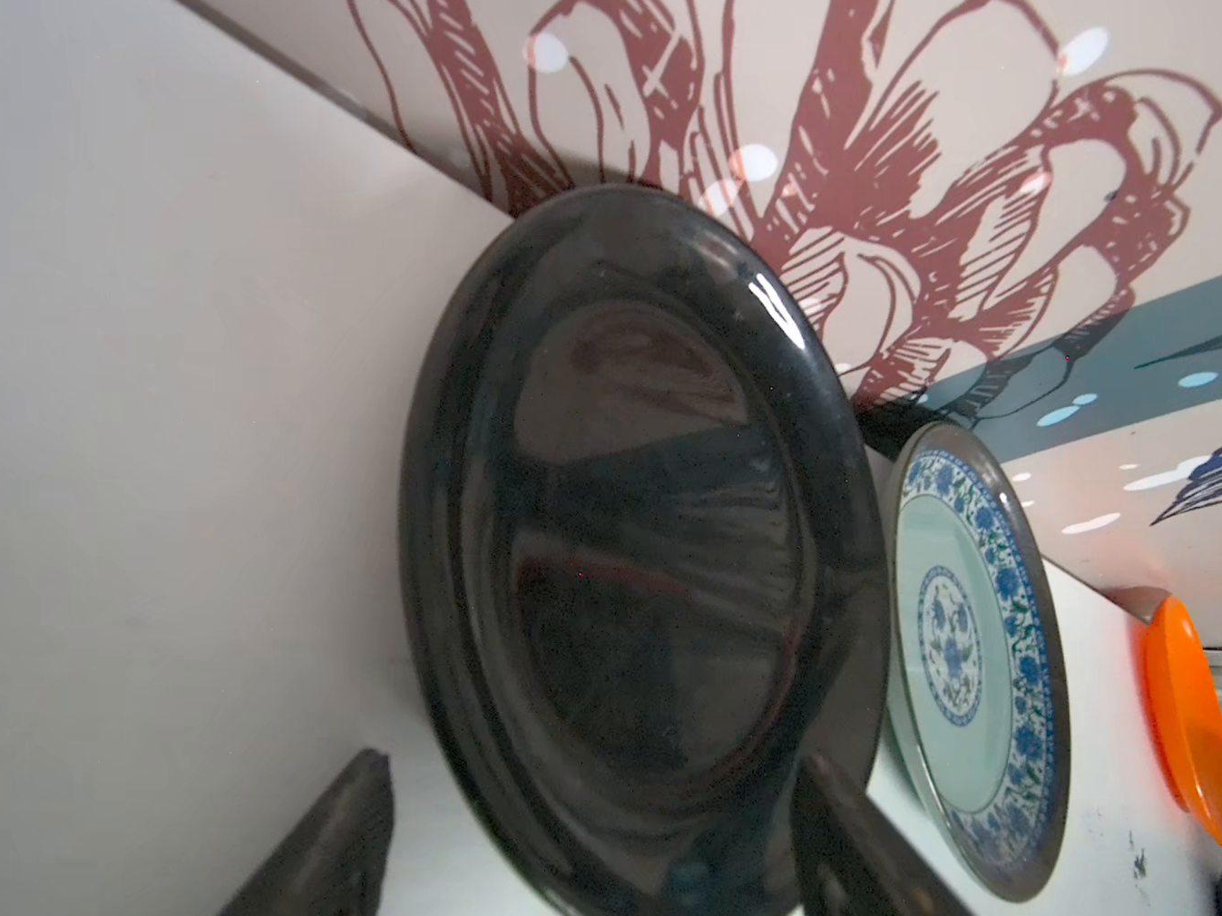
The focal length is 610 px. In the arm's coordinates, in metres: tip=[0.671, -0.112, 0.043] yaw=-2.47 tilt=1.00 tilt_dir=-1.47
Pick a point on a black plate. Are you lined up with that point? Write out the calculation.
Black plate: at (616, 559)
Where the gripper would land if lowered straight down: (537, 773)
Error right in the image ≈ 0.025 m
Error up in the image ≈ 0.036 m
Image right, in the arm's axes = (cos(yaw), sin(yaw)) = (cos(-2.47), sin(-2.47)) = (-0.783, -0.622)
Image up, in the arm's axes = (-sin(yaw), cos(yaw)) = (0.622, -0.783)
Move = error right * image right + error up * image up = 0.025 * (-0.783, -0.622) + 0.036 * (0.622, -0.783) = (0.003, -0.044) m
New position = tip + move = (0.671, -0.112) + (0.003, -0.044) = (0.674, -0.156) m
Distance to move = sqrt(0.003^2 + (-0.044)^2) = 0.044 m
Lined up (within 0.02 m)? 0.044 >= 0.02, so no
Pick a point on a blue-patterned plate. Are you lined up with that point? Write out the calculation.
Blue-patterned plate: at (963, 652)
Where the gripper would land if lowered straight down: (537, 773)
Error right in the image ≈ 0.210 m
Error up in the image ≈ 0.017 m
Image right, in the arm's axes = (cos(yaw), sin(yaw)) = (cos(-2.47), sin(-2.47)) = (-0.783, -0.622)
Image up, in the arm's axes = (-sin(yaw), cos(yaw)) = (0.622, -0.783)
Move = error right * image right + error up * image up = 0.210 * (-0.783, -0.622) + 0.017 * (0.622, -0.783) = (-0.154, -0.144) m
New position = tip + move = (0.671, -0.112) + (-0.154, -0.144) = (0.517, -0.256) m
Distance to move = sqrt((-0.154)^2 + (-0.144)^2) = 0.211 m
Lined up (within 0.02 m)? 0.211 >= 0.02, so no
